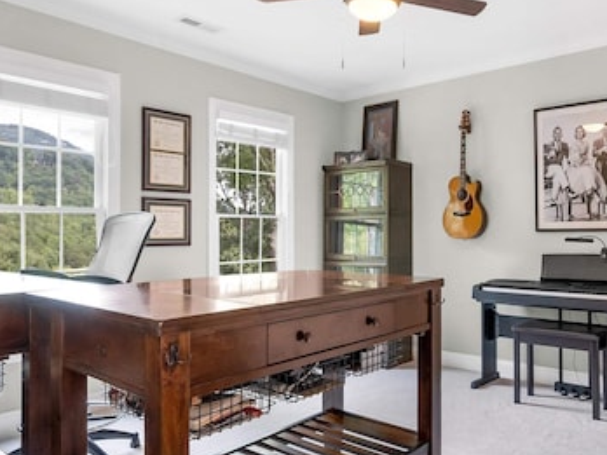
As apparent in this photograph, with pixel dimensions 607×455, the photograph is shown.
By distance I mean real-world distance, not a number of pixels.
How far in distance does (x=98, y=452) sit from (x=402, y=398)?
6.38ft

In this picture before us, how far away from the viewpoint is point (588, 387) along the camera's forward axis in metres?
3.63

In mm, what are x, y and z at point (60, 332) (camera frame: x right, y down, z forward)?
(-709, 311, 1672)

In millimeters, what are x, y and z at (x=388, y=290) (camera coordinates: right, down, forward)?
(319, 233, 1962)

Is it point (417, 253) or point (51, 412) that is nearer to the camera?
point (51, 412)

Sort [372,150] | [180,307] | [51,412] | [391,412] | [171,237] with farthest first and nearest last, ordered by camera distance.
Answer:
[372,150], [171,237], [391,412], [51,412], [180,307]

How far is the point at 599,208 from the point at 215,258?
2962 millimetres

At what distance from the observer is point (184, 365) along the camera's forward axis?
131cm

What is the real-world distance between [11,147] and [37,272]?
3.42ft

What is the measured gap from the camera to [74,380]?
168 centimetres

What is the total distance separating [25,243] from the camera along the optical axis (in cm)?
356

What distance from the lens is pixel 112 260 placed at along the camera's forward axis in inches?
118

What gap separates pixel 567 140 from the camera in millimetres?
3863

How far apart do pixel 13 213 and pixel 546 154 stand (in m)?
3.69

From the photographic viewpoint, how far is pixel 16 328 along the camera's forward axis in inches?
70.9

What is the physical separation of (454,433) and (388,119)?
297 centimetres

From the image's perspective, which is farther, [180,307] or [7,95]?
[7,95]

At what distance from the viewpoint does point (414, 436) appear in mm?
2261

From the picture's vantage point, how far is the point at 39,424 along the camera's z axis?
1.80m

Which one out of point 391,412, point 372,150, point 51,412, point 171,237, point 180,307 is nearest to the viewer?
point 180,307

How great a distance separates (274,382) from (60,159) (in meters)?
2.47

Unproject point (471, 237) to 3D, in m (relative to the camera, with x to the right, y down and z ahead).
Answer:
(1.44, 0.09, 4.43)

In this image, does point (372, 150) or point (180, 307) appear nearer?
point (180, 307)
